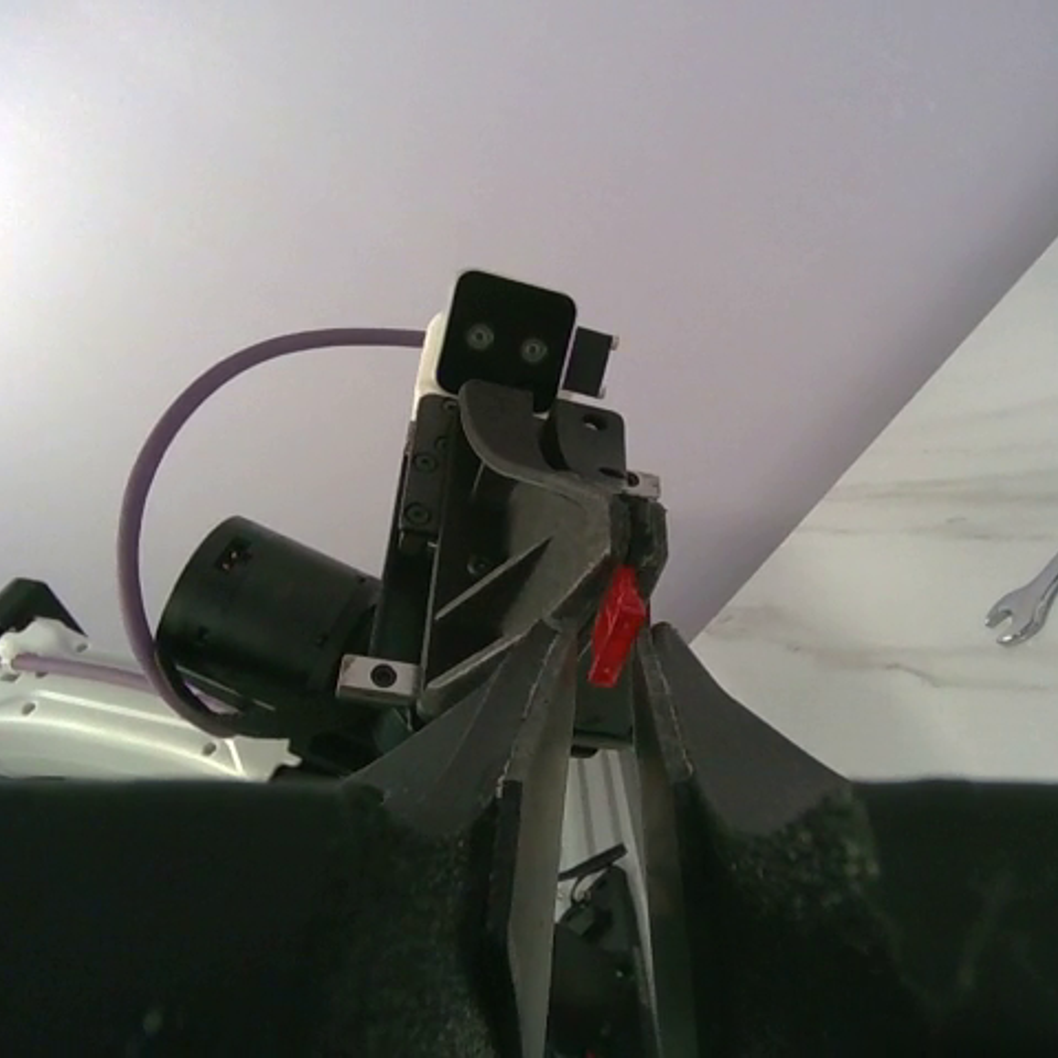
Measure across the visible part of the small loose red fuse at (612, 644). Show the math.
Physical size ≈ 2.0 cm
Edge pixels: (599, 686), (636, 573)
Apparent size = √((636 - 599)² + (686 - 573)²) = 119 px
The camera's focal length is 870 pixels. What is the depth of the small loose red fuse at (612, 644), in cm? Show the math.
Depth = focal length × physical size / apparent size = 870 × 2.0 / 119 = 14.6 cm
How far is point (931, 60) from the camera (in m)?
0.632
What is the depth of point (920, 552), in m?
0.561
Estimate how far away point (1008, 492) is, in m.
0.523
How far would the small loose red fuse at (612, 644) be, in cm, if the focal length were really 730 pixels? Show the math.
Depth = focal length × physical size / apparent size = 730 × 2.0 / 119 = 12.3 cm
